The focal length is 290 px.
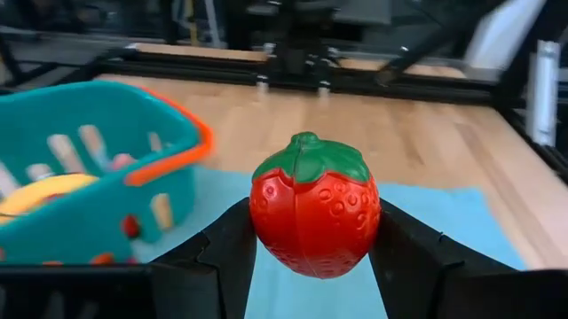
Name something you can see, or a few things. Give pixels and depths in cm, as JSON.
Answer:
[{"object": "red toy strawberry", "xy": [312, 211], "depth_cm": 7.9}]

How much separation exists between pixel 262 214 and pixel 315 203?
0.017m

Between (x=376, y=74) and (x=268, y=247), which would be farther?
(x=376, y=74)

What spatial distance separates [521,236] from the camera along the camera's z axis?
28.2 centimetres

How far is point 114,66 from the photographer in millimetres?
525

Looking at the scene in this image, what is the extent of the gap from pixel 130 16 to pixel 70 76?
3.441 m

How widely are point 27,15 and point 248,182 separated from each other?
4.102 m

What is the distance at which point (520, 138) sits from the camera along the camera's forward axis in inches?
16.60

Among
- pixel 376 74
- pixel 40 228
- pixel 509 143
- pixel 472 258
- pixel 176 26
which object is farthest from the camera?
pixel 176 26

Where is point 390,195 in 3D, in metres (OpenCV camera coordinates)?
(0.113, 0.035, 0.311)

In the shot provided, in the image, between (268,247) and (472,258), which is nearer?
(472,258)

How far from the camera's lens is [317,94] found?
19.73 inches

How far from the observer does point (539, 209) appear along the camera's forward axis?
1.022 ft

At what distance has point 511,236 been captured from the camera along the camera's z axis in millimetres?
281

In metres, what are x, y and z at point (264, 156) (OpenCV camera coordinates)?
(-0.028, -0.008, 0.362)

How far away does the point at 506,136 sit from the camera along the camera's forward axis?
1.397ft

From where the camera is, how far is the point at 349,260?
0.277 ft

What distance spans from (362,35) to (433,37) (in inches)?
12.46
